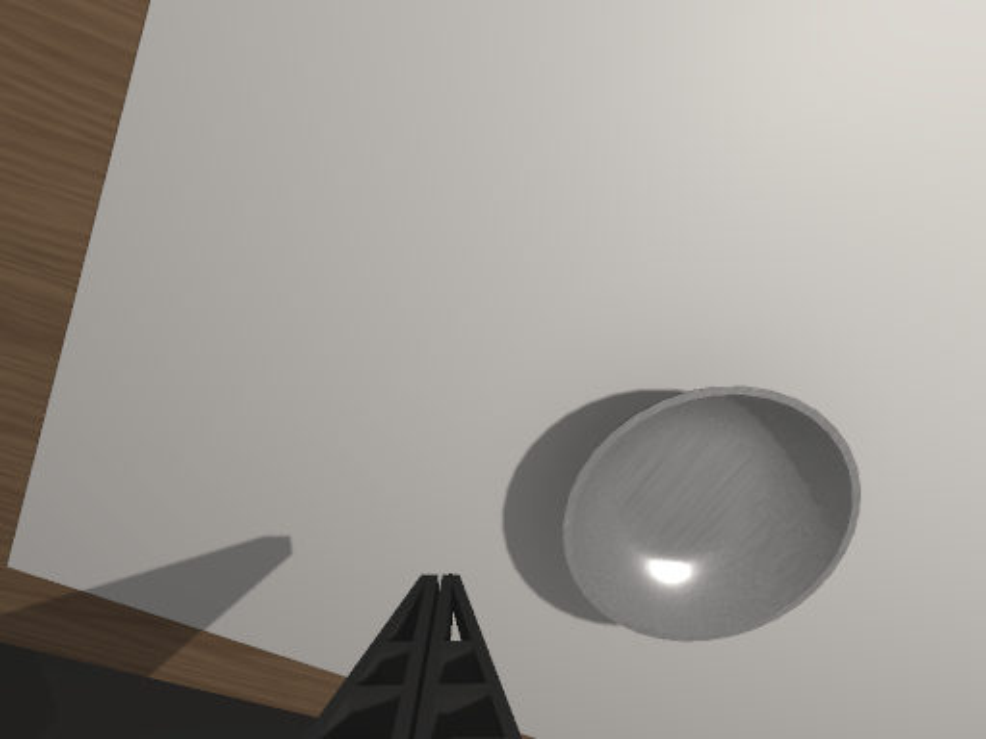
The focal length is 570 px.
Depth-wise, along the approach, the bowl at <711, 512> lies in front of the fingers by 8.0 cm.
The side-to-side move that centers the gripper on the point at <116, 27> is 9.9 cm to the left.
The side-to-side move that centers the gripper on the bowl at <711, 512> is 10.0 cm to the right.
